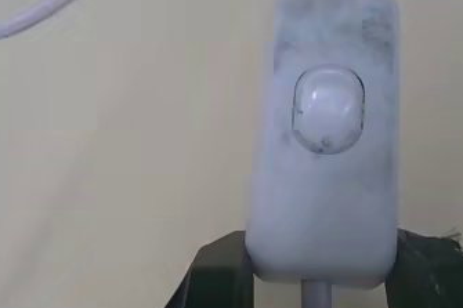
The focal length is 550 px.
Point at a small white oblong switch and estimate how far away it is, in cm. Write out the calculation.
Location: (324, 136)
Endpoints: (292, 109), (362, 109)
Size in pixels = 362 − 292 = 70 px
Real size ≈ 1.1 cm
Distance from the camera = focal length × real size ÷ size in pixels = 550 × 1.1 ÷ 70 = 8.6 cm
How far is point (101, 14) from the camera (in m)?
0.193
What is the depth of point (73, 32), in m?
0.194
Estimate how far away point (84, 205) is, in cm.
16.3
